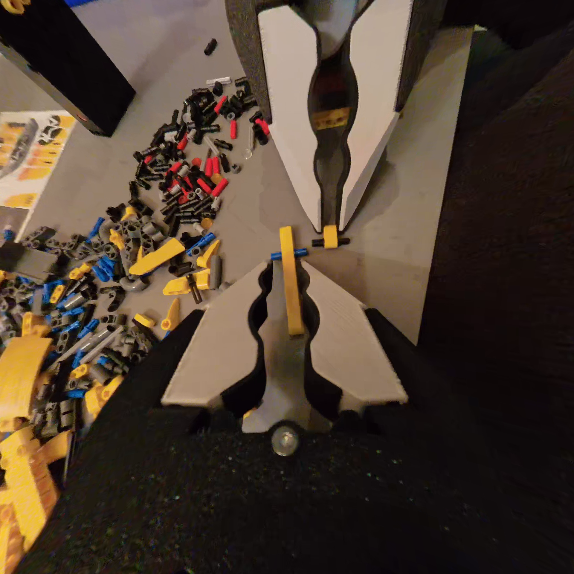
Input: Let me know the depth of the black box located at [62, 62].
a. 40 millimetres
b. 87 millimetres
c. 187 millimetres
Output: c.
Input: Looking at this photo, what's the depth of the grey table located at [388, 279]?
a. 143 millimetres
b. 69 millimetres
Output: a.
Input: In this image, is the point at [53, 6] over 90 millimetres away from the camera?
a. Yes
b. No
Output: a.
Input: Length of the straight line joining the black box located at [62, 62] and the point at [396, 115]?
a. 123 millimetres
b. 255 millimetres
Output: b.
Input: Looking at this photo, is the long yellow beam located at [290, 279] or the printed booklet located at [28, 149] farther from where the picture was taken?
a. the printed booklet
b. the long yellow beam
Output: a.
